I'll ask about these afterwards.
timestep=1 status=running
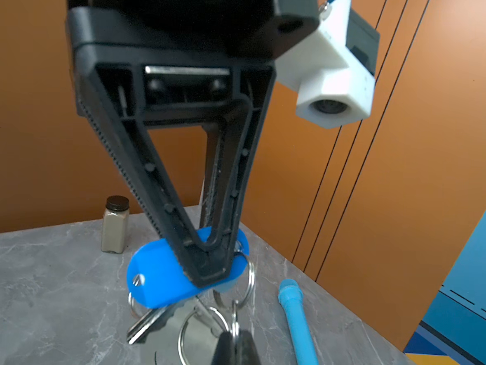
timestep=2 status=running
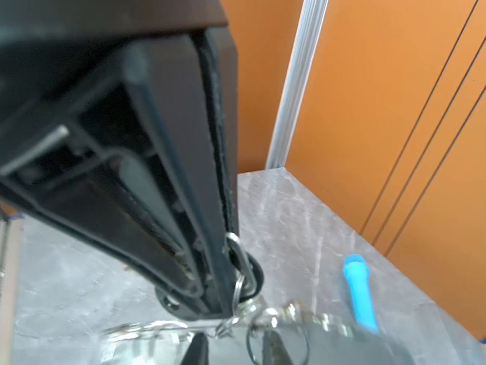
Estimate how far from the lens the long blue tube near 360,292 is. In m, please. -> 0.510 m from the camera.
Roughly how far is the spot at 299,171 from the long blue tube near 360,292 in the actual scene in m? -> roughly 0.418 m
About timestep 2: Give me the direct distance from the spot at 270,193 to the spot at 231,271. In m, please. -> Close to 0.705 m.
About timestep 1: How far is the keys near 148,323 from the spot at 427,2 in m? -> roughly 0.630 m
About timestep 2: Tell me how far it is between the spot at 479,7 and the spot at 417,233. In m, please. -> ~0.383 m
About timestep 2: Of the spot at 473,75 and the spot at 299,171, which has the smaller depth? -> The spot at 473,75 is the nearer one.
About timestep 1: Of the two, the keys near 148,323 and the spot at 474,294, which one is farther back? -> I'd go with the spot at 474,294.
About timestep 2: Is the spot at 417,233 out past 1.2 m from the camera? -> No
